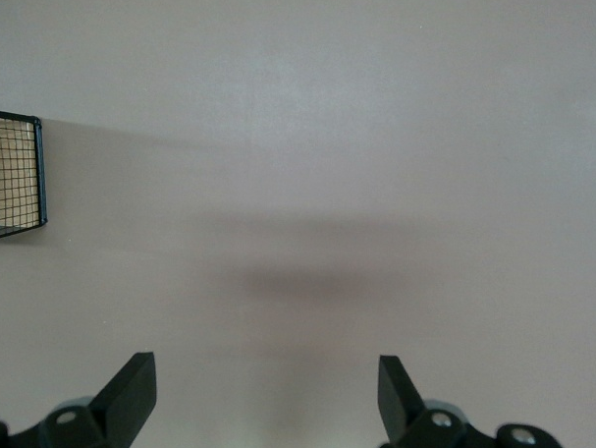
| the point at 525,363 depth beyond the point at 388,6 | 99 mm |
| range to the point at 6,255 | 578 mm |
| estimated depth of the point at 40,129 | 540 mm |
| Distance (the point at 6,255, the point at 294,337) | 464 mm |
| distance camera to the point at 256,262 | 578 mm |
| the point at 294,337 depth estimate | 602 mm |
